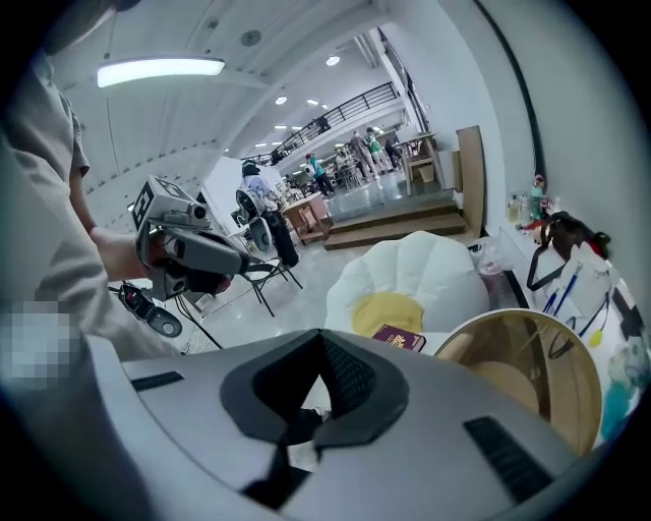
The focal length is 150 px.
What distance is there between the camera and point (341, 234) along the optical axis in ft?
7.724

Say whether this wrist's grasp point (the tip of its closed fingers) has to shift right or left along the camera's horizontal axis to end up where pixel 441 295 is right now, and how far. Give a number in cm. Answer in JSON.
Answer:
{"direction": "right", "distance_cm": 56.8}

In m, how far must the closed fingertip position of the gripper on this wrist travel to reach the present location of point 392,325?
0.768

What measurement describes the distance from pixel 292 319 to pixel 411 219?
1.853 m

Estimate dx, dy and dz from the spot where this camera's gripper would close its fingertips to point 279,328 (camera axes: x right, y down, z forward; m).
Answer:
(-0.413, 0.638, 1.258)

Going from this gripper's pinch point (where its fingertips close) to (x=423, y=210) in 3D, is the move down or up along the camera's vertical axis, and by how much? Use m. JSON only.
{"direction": "up", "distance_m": 0.630}

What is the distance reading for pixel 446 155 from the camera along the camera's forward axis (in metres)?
1.468

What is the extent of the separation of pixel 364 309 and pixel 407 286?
29.4cm

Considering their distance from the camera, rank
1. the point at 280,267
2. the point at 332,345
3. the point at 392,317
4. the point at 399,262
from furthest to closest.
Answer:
the point at 280,267
the point at 399,262
the point at 392,317
the point at 332,345

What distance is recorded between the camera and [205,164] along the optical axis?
305.2cm

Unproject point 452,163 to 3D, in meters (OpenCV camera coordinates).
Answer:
(1.676, -1.206, 1.467)

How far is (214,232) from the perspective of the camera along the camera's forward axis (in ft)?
0.651

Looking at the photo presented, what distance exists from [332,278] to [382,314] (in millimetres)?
943

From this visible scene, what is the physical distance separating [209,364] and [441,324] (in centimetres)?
74.9

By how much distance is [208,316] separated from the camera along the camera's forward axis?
2.110 meters

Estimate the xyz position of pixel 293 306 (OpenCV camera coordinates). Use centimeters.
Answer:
(-31.1, 53.2, 155.1)

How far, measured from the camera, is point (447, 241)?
0.667 m

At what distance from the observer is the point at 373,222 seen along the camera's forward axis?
82.14 inches

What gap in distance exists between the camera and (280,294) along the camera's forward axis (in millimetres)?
1837

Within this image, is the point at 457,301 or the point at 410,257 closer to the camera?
the point at 457,301

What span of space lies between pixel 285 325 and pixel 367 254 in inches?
39.14

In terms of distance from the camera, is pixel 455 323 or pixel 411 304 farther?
pixel 411 304

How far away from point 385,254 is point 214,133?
3.929 meters

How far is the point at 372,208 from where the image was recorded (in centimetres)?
242.3

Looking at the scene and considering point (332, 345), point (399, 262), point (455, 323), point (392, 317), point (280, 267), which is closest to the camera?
point (332, 345)

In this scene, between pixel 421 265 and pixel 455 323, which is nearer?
pixel 455 323

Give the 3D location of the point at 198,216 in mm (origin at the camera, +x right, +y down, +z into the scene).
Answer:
(-186, -60, 190)
